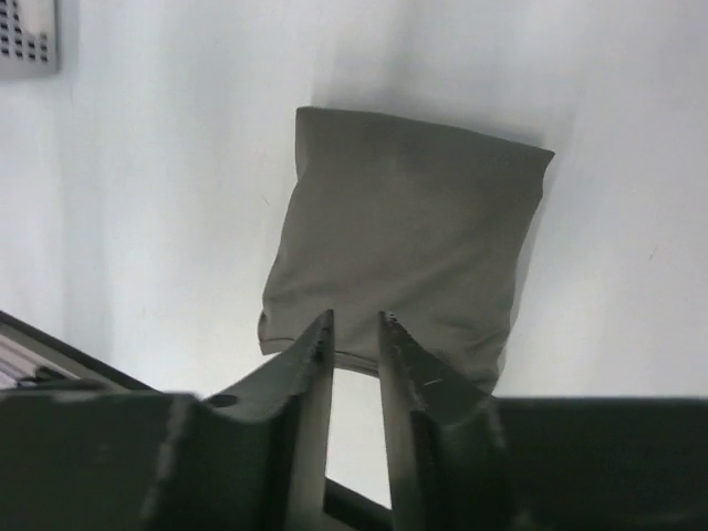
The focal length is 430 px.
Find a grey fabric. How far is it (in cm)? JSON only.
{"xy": [409, 216], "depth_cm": 27.8}
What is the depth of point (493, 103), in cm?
29.0
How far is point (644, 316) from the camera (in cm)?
27.9
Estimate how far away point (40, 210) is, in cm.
53.1
